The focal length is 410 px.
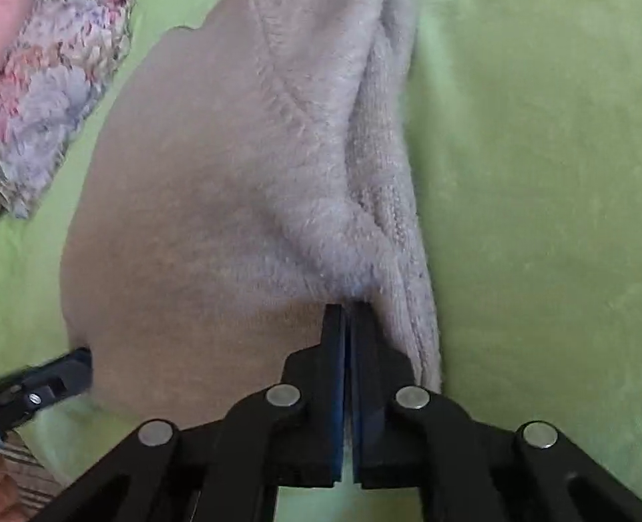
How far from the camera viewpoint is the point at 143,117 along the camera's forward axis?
0.208 m

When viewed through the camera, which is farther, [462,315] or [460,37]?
[460,37]

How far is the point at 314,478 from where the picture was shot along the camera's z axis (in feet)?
0.234

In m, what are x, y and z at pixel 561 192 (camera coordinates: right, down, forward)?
(0.068, -0.018, 0.101)

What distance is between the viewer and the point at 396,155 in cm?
13.5

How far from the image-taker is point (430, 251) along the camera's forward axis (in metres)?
0.130

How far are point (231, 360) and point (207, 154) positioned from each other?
7.9cm

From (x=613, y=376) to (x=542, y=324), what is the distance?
0.025 meters

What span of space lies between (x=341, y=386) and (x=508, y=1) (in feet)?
0.579

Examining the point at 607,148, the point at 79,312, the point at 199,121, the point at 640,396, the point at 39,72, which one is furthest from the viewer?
the point at 39,72

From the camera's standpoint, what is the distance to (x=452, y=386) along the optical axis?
108mm

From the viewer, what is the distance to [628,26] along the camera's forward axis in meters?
0.093

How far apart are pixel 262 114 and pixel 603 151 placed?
4.61 inches

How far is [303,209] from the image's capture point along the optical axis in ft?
0.406

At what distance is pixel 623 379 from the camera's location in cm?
7.1

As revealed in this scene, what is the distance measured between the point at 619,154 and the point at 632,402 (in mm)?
66

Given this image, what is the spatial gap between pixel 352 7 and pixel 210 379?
15.6cm

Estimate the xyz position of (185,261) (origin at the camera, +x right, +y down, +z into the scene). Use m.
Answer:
(-0.052, 0.001, 0.150)

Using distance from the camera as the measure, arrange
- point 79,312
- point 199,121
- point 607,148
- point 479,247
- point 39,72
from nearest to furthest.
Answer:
1. point 607,148
2. point 479,247
3. point 199,121
4. point 79,312
5. point 39,72

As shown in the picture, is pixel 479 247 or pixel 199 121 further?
pixel 199 121

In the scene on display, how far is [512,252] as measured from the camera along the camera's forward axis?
109mm

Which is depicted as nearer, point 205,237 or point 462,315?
point 462,315

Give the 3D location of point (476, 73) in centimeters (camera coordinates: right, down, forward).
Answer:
(6.3, -7.5, 14.5)
